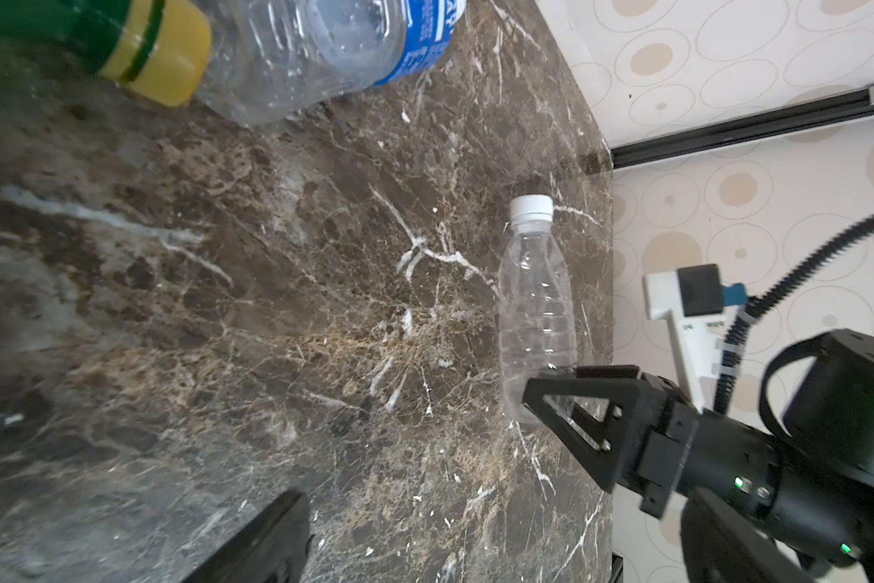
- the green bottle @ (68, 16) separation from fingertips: 15.3 centimetres
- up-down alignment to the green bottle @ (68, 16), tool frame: 10.4 centimetres up
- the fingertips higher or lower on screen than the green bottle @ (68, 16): lower
